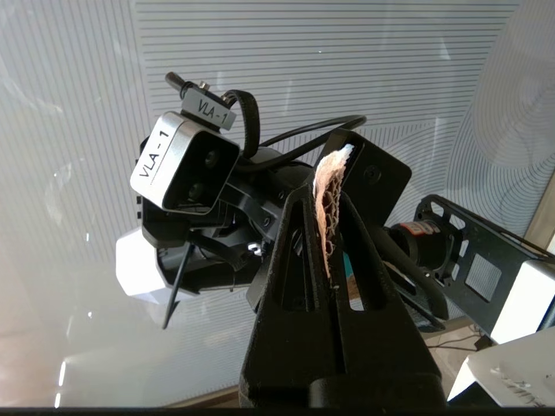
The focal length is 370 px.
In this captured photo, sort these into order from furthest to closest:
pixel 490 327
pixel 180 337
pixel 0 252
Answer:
1. pixel 180 337
2. pixel 0 252
3. pixel 490 327

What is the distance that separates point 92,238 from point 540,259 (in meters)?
0.768

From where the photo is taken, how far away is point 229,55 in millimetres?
652

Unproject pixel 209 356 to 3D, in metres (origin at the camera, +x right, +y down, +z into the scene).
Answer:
(-0.192, 0.418, 1.054)

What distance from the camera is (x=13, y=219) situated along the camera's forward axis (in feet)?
2.253

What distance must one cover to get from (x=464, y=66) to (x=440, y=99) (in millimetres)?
83

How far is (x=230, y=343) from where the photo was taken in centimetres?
105.4

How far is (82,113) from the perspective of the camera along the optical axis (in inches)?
24.87

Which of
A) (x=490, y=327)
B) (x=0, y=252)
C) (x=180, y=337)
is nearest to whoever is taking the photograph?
(x=490, y=327)

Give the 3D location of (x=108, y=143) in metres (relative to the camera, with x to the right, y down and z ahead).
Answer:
(-0.299, -0.116, 0.670)

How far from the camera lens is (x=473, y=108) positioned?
0.875 m

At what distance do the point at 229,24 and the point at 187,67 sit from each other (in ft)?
0.329

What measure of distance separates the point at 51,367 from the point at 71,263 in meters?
0.316

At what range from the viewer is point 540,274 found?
466 mm

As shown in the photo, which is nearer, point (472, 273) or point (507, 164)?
point (472, 273)

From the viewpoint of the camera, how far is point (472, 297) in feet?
1.879

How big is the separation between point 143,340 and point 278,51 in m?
0.751

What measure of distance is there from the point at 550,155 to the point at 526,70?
12.61 inches

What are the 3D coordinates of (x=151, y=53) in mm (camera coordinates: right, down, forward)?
(-206, -253, 616)

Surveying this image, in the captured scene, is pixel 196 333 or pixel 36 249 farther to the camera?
pixel 196 333

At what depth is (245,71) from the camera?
673mm

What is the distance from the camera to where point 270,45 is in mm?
661

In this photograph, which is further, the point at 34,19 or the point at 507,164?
the point at 507,164
